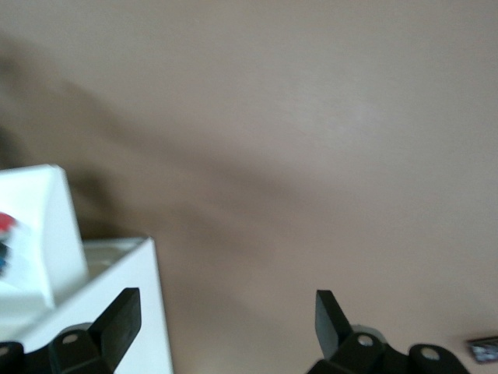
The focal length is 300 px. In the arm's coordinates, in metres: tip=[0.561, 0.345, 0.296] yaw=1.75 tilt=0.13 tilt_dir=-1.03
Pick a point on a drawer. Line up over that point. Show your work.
Drawer: pixel (47, 234)
Going straight down, the gripper lands at: (265, 195)
Offset right in the picture ≈ -0.214 m
Offset up in the picture ≈ -0.008 m
Picture right, in the arm's axes = (cos(yaw), sin(yaw)) = (cos(1.75), sin(1.75)) = (-0.178, 0.984)
Picture up, in the arm's axes = (-sin(yaw), cos(yaw)) = (-0.984, -0.178)
Move = offset right × picture right + offset up × picture up = -0.214 × (-0.178, 0.984) + (-0.008) × (-0.984, -0.178) = (0.046, -0.209) m
New position = tip + move = (0.561, 0.345) + (0.046, -0.209) = (0.607, 0.136) m
Distance to move = √(0.046² + (-0.209)²) = 0.214 m
Lined up before the move (within 0.02 m)? 0.214 ≥ 0.02, so no
